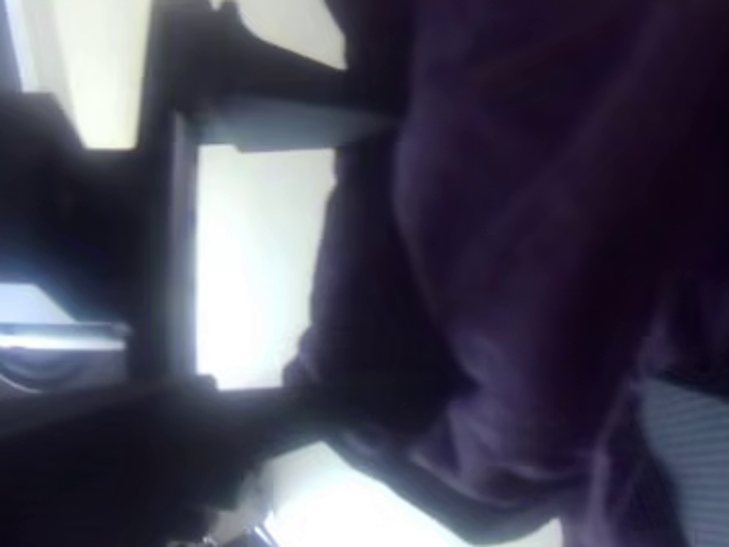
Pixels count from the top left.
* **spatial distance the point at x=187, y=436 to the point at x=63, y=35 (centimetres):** 67.9
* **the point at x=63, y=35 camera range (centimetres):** 65.1
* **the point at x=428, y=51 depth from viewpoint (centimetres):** 16.1
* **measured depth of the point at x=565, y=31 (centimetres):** 13.5
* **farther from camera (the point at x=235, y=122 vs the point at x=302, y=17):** point at x=302, y=17
